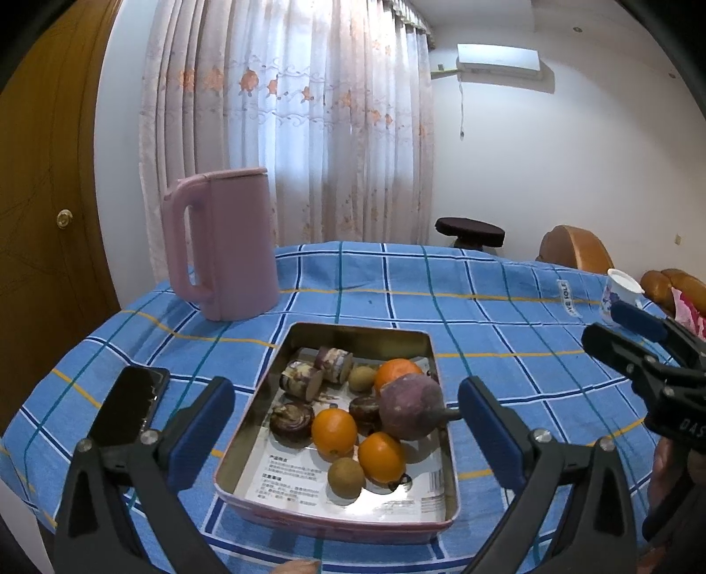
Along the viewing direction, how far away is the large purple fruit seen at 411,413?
approx. 6.5 inches

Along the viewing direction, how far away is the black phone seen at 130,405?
approx. 7.9 inches

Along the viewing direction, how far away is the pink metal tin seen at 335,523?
approx. 4.3 inches

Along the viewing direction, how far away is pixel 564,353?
approx. 11.5 inches

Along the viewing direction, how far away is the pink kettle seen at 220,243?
approx. 12.9 inches

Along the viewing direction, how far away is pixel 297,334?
approx. 11.5 inches

